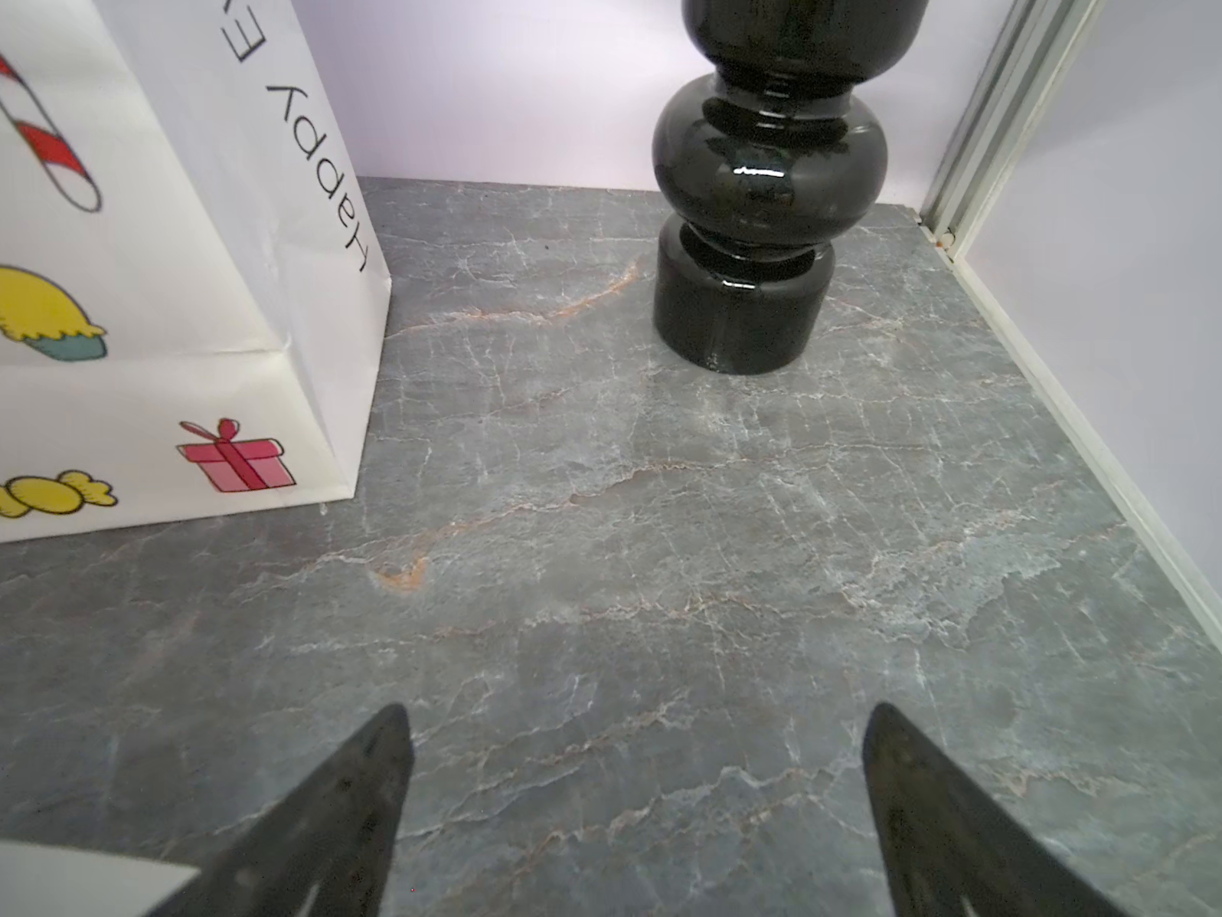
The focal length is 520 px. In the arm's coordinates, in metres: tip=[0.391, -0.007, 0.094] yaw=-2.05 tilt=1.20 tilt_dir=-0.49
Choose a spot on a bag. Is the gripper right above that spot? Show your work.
Bag: pixel (142, 306)
Spot straight below the gripper: (627, 816)
Gap right in the picture ≈ -0.132 m
Gap up in the picture ≈ 0.090 m
Picture right, in the arm's axes = (cos(yaw), sin(yaw)) = (cos(-2.05), sin(-2.05)) = (-0.461, -0.887)
Picture up, in the arm's axes = (-sin(yaw), cos(yaw)) = (0.887, -0.461)
Move = gap right · picture right + gap up · picture up = -0.132 · (-0.461, -0.887) + 0.090 · (0.887, -0.461) = (0.141, 0.076) m
New position = tip + move = (0.391, -0.007) + (0.141, 0.076) = (0.532, 0.069) m
Distance to move = √(0.141² + 0.076²) = 0.160 m
Lined up (within 0.02 m)? 0.160 ≥ 0.02, so no
